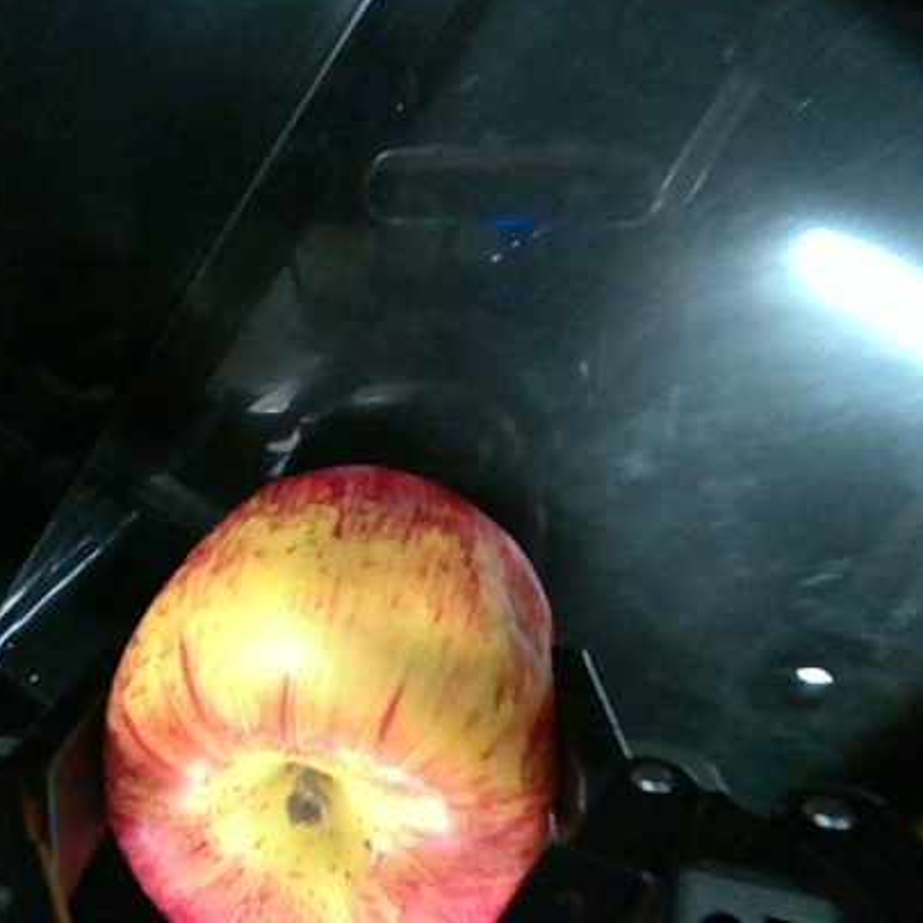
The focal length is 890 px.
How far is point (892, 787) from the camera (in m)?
0.18
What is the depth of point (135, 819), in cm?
12.8
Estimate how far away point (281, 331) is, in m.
0.18
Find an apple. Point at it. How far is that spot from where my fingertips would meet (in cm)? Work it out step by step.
Where the fingertips would meet: pixel (339, 719), depth ≈ 16.4 cm
Apple: pixel (329, 728), depth ≈ 11.8 cm
Ahead = object depth − fingertip depth = 11.8 − 16.4 = -4.6 cm
Right of the fingertips ≈ 0.2 cm
Down from the fingertips ≈ -1.7 cm
Total distance = √(ahead² + right² + down²) = √((-4.6)² + 0.2² + (-1.7)²) = 4.9 cm
